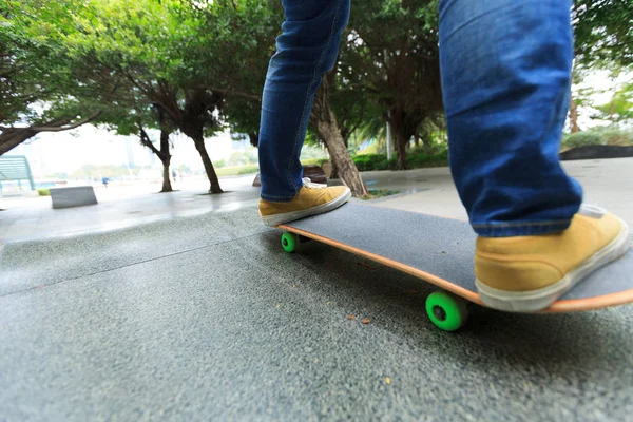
| depth at the yellow sneaker @ column 547, row 261 | 48.5 centimeters |
| sensor-to-jeans hem @ column 520, row 229 distance | 49.1 centimeters |
| the sneaker sole @ column 556, row 288 z distance from camera | 48.3 centimeters |
| the spot at column 484, row 198 depth from viewpoint | 50.6 centimeters |
| the spot at column 472, row 21 camera depth | 50.1 centimeters |
